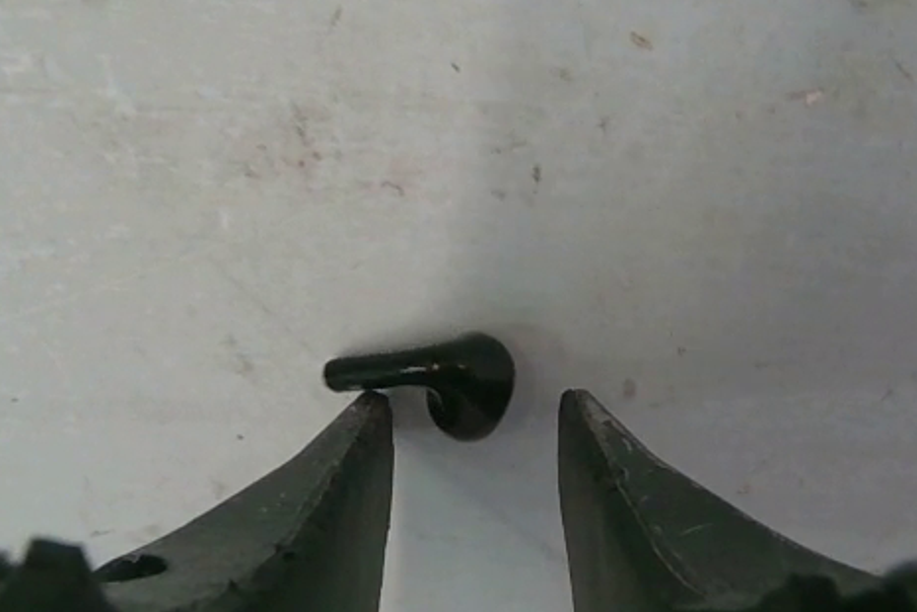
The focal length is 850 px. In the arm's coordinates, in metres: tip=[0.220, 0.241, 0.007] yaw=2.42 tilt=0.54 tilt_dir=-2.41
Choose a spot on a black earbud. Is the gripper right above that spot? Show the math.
Black earbud: at (464, 368)
Spot straight below the gripper: (470, 407)
Gap right in the image ≈ -0.002 m
Gap up in the image ≈ 0.008 m
Image right, in the arm's axes = (cos(yaw), sin(yaw)) = (cos(2.42), sin(2.42)) = (-0.751, 0.661)
Image up, in the arm's axes = (-sin(yaw), cos(yaw)) = (-0.661, -0.751)
Move = gap right × image right + gap up × image up = -0.002 × (-0.751, 0.661) + 0.008 × (-0.661, -0.751) = (-0.004, -0.007) m
Target = tip + move = (0.220, 0.241) + (-0.004, -0.007) = (0.216, 0.234) m
Distance to move = √((-0.004)² + (-0.007)²) = 0.008 m
Lined up (within 0.02 m)? 0.008 < 0.02, so yes
